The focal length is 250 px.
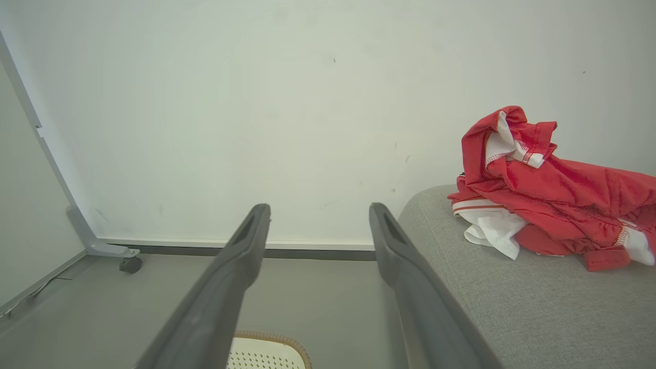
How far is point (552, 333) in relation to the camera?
223 millimetres

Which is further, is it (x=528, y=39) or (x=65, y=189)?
(x=65, y=189)

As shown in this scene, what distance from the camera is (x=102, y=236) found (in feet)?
2.919

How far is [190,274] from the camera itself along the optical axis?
79.9 centimetres

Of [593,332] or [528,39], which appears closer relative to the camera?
[593,332]

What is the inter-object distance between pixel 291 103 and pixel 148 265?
0.752 m

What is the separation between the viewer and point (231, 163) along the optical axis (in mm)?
709

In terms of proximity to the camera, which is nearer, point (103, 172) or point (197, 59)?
point (197, 59)

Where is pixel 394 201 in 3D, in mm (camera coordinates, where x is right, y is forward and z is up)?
(183, 703, 10)

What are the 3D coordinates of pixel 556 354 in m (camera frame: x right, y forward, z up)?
(0.202, 0.208, -0.134)

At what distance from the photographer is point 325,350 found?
0.565 meters

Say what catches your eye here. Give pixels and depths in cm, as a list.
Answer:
- seat (512, 308): 25.7 cm
- clothing (544, 199): 28.0 cm

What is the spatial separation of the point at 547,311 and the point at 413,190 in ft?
1.530

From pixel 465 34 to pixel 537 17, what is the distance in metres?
0.146

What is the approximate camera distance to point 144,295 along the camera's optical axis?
730 millimetres

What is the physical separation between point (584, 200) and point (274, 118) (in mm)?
609

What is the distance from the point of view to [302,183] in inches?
28.00

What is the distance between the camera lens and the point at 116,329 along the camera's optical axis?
633 mm
